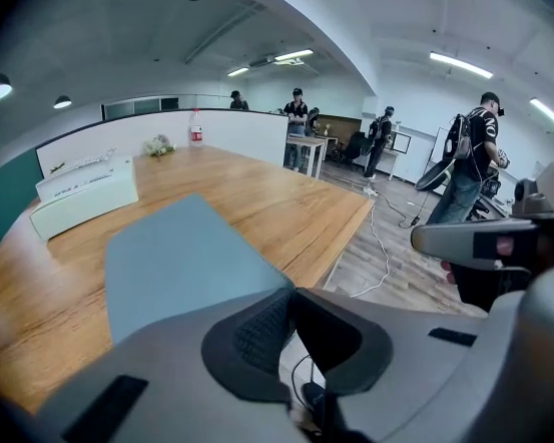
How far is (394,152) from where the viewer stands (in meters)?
2.968

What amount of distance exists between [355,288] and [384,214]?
139.7cm

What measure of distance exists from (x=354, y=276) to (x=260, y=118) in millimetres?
1411

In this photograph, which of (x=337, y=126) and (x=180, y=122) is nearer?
(x=180, y=122)

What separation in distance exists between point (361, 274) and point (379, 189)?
2.307m

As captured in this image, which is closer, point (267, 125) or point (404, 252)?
point (267, 125)

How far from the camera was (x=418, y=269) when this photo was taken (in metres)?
1.048

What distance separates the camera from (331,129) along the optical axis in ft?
13.329

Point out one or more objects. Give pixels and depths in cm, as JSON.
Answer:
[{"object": "cover", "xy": [171, 263], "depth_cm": 13.2}]

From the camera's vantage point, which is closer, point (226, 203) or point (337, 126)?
point (226, 203)

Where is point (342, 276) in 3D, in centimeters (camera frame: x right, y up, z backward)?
(47.6, -41.0, -102.4)

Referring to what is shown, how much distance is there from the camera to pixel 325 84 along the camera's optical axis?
11.457 feet

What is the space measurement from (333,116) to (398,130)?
6.449 feet

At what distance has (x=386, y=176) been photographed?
345.4cm

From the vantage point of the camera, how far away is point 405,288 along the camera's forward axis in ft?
2.980

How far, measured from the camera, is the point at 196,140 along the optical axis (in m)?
0.770

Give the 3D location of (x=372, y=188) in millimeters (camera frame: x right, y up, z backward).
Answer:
(1844, 630, -2565)

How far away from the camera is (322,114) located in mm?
4023
